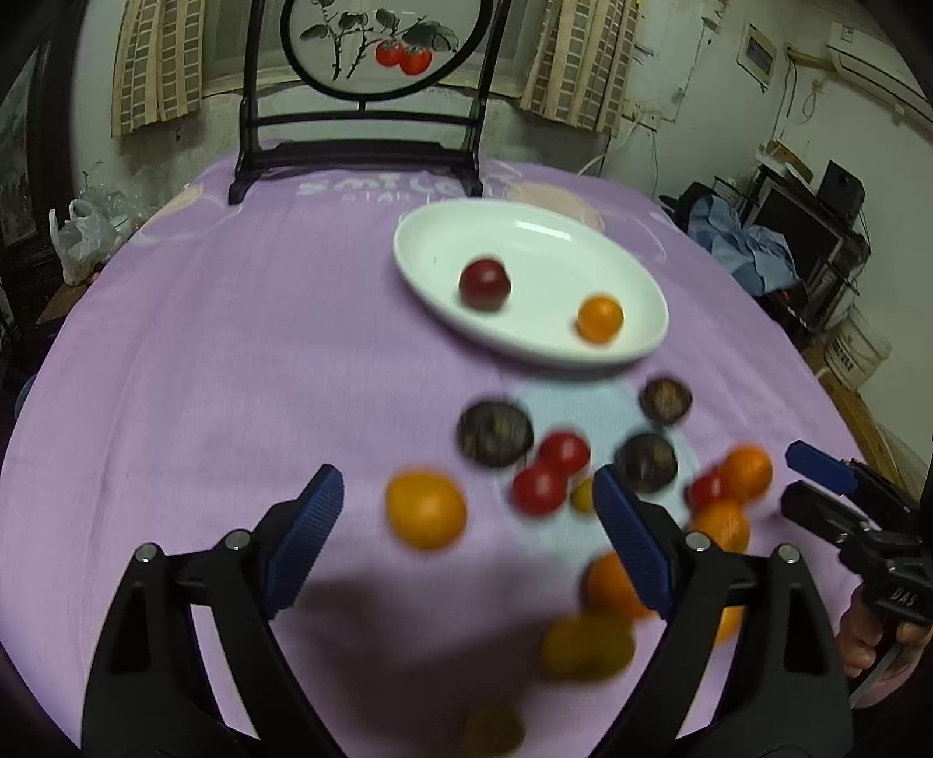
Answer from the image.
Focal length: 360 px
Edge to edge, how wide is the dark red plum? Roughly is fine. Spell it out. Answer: Four centimetres.
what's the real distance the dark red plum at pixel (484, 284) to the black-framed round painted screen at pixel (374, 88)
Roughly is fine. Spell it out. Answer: Thirty-seven centimetres.
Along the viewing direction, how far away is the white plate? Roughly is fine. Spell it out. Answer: Thirty-three centimetres.
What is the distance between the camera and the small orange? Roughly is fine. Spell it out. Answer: Twenty-five centimetres.
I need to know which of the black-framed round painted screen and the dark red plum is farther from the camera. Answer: The black-framed round painted screen.
